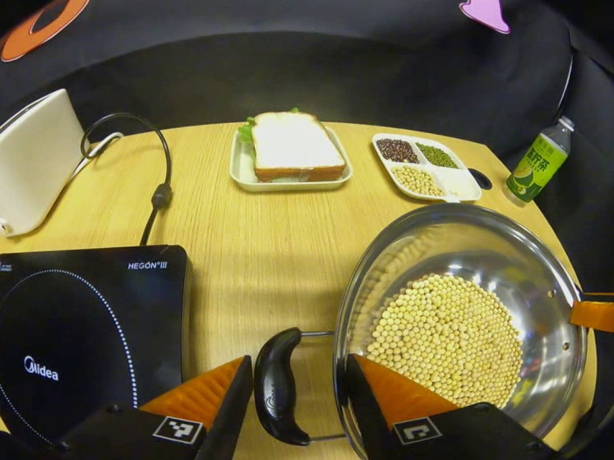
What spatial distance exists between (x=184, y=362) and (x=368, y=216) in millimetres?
233

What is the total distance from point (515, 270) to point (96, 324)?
36.4 centimetres

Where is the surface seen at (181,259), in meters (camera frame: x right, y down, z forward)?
(-0.089, 0.023, 0.170)

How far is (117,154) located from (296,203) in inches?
12.03

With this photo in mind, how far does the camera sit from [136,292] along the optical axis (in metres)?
0.15

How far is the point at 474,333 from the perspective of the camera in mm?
186

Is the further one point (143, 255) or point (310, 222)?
point (310, 222)

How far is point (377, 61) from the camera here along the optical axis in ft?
1.26

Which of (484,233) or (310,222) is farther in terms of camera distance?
(310,222)

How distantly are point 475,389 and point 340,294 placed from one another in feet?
0.53

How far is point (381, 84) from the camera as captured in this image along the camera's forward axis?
17.04 inches

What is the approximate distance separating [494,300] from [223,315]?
10.13 inches

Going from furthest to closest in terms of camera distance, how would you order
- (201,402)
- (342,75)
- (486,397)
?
(342,75), (486,397), (201,402)

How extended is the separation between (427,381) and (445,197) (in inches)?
9.29

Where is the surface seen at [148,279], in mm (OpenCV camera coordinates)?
(-110, 37, 156)

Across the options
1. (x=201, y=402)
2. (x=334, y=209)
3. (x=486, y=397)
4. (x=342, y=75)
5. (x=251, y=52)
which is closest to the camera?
(x=201, y=402)

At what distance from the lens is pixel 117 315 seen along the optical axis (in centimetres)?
13.3

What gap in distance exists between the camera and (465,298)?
208 mm

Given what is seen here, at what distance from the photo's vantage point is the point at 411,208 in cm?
29.5

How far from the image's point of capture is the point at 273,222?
25.8 cm

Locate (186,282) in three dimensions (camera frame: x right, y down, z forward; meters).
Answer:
(-0.083, 0.040, 0.164)

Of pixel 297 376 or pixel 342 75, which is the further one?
pixel 342 75

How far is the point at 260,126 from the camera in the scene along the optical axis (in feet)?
1.01
